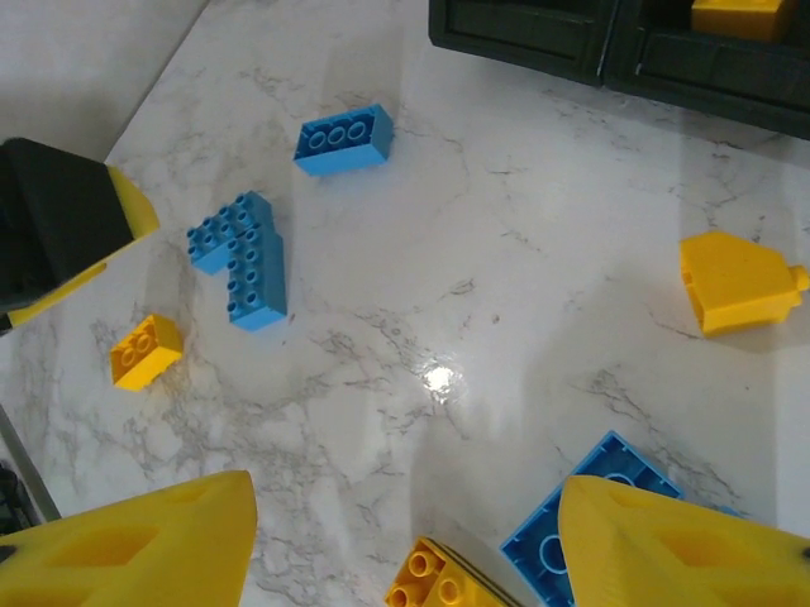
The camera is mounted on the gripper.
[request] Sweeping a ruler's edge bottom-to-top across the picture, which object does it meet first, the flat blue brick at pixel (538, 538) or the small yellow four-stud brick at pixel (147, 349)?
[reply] the flat blue brick
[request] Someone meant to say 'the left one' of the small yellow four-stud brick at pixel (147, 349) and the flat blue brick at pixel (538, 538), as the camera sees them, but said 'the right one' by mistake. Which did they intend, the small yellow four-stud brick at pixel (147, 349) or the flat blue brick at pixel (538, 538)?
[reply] the small yellow four-stud brick
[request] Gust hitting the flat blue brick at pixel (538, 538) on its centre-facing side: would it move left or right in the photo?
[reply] right
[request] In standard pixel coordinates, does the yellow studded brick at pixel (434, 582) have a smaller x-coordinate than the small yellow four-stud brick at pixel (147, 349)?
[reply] no
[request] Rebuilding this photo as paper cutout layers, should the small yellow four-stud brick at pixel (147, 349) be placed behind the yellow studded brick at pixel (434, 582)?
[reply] yes
